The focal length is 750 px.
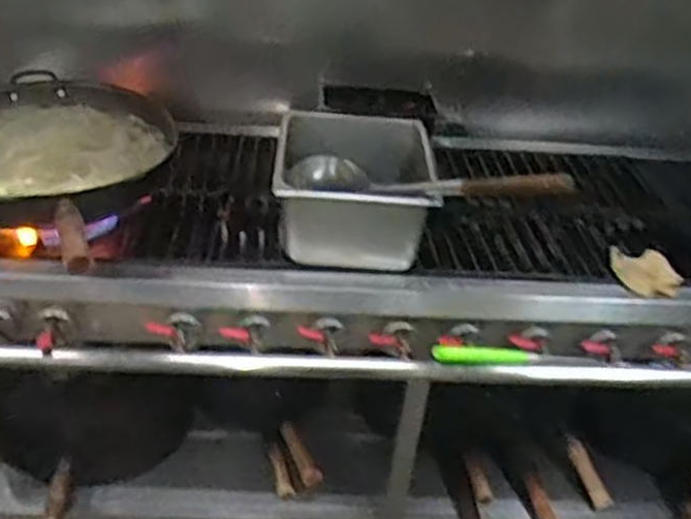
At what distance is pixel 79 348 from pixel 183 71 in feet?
2.328

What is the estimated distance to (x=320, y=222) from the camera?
1192 millimetres

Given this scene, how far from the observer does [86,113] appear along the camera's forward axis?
1.408 meters

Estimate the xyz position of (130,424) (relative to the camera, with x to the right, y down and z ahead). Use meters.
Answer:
(-0.431, 0.330, 1.506)

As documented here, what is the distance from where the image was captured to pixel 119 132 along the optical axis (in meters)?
1.351

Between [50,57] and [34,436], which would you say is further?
[50,57]

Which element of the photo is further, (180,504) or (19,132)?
(180,504)

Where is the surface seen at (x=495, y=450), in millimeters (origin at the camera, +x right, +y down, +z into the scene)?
(314, 400, 1590)

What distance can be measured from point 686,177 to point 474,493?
0.784 meters

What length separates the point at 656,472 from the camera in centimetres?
173.0

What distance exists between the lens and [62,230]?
1035 mm

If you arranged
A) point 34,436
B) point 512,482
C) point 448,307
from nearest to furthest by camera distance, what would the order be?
point 448,307
point 34,436
point 512,482

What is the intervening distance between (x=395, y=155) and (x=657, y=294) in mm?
497

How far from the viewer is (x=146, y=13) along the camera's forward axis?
157.9 cm

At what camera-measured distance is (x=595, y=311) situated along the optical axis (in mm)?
1273

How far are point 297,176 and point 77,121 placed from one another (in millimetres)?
422

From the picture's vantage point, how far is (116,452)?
1499 mm

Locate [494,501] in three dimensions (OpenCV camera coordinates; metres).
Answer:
(0.308, 0.502, 1.570)

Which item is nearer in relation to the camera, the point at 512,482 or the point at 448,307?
the point at 448,307

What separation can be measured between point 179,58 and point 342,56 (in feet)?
1.156

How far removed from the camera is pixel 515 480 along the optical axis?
158.7 cm

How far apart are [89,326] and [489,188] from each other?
741 mm

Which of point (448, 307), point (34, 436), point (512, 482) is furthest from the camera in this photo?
point (512, 482)
